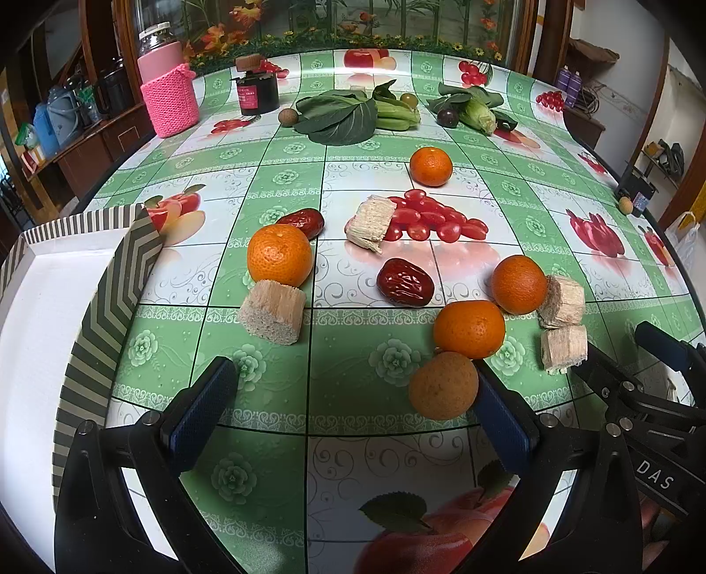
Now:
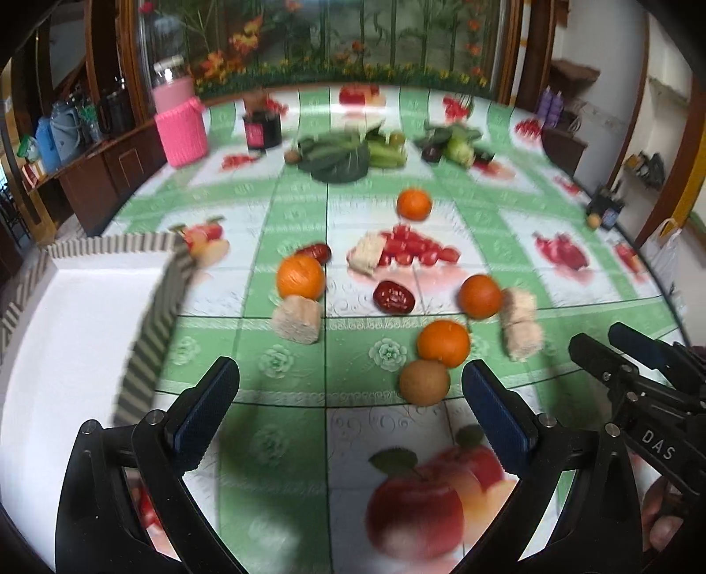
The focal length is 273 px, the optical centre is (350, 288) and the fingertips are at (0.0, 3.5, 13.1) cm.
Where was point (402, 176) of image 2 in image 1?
[415, 138]
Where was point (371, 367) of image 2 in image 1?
[372, 380]
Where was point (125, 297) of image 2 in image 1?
[84, 284]
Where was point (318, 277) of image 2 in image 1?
[301, 253]
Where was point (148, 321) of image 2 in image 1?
[93, 315]
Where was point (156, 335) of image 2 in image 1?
[106, 331]
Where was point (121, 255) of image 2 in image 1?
[87, 235]
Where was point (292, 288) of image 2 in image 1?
[265, 270]
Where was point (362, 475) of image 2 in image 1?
[351, 526]
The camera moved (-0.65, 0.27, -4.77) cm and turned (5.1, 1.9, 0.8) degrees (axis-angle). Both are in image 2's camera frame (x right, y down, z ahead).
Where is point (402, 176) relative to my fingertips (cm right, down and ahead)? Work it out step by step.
Same point in image 1: (415, 138)
Lens distortion: too large to triangulate
Estimated depth ≈ 31.2 cm
Right of the camera ≈ 6.4 cm
Down from the camera ≈ -13.9 cm
From the fingertips = (right, down, depth) - fingertips = (6.4, -13.9, 31.2) - (0.0, 3.5, 13.1) = (6.4, -17.4, 18.1) cm
Between the fingers? no
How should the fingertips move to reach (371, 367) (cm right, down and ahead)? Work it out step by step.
Same point in image 1: (372, 380)
Lens distortion: small
Corrected for the turn = (372, 380) rotated by (-5.1, -1.9, -0.8) degrees = (365, 407)
Shift in y = 407 - 367 = 40 px
Pixels from centre = 407 - 288 = 119 px
Depth = (focal length · move down - pixels from centre · move ahead) / shift = (273 · 0.27 - 119 · (-4.77)) / 40 = (73.71 - (-567.63)) / 40 = 641.34 / 40 = 16.0 cm
Right of the camera ≈ 1.3 cm
Down from the camera ≈ 4.8 cm
From the fingertips = (right, down, depth) - fingertips = (1.3, 4.8, 16.0) - (0.0, 3.5, 13.1) = (1.3, 1.3, 2.9) cm
Between the fingers? no
